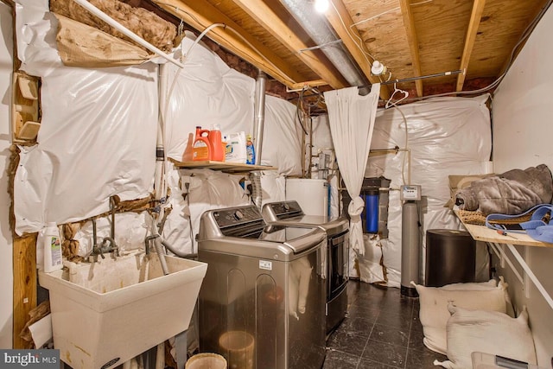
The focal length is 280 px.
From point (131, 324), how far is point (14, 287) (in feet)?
1.79

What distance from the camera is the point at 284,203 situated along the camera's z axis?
9.42 ft

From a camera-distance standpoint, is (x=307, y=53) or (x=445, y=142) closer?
(x=307, y=53)

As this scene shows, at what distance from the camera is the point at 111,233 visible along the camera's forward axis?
60.9 inches

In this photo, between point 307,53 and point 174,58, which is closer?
point 174,58

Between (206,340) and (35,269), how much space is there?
1.09m

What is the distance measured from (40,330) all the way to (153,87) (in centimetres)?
138

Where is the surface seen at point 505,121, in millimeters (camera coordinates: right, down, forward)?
(2090, -577, 2557)

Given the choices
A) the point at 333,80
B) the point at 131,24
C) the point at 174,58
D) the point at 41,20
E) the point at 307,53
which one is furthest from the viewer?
the point at 333,80

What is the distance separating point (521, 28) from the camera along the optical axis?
217 centimetres

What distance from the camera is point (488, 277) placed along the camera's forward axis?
3053 millimetres

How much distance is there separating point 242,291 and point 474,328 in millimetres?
1626

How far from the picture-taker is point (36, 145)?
126 centimetres

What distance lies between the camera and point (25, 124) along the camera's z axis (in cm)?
119

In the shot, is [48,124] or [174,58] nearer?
[48,124]

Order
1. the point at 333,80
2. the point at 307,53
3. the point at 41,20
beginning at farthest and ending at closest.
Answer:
1. the point at 333,80
2. the point at 307,53
3. the point at 41,20

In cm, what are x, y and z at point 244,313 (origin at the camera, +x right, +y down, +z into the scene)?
(-20, 78, 170)

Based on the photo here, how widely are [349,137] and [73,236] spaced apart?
2.58m

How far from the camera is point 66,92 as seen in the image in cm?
133

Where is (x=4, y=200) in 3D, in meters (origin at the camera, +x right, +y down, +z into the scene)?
(-1.17, 0.07, 1.21)

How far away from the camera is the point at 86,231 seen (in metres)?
1.47

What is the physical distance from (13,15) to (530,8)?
9.83 feet

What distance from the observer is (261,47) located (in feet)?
8.17
